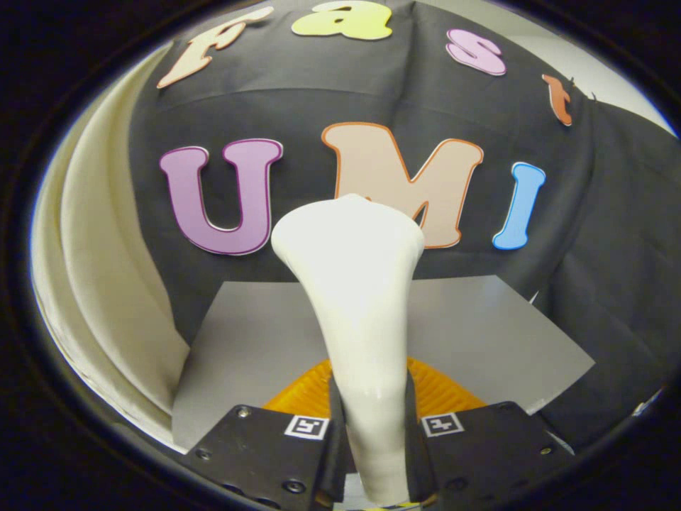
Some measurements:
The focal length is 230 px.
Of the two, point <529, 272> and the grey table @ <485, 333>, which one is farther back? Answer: point <529, 272>
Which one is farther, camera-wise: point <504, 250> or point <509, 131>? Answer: point <504, 250>
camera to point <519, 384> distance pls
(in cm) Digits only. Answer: 17
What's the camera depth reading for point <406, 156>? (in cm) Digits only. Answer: 38
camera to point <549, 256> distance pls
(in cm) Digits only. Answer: 53
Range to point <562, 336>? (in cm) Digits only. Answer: 22
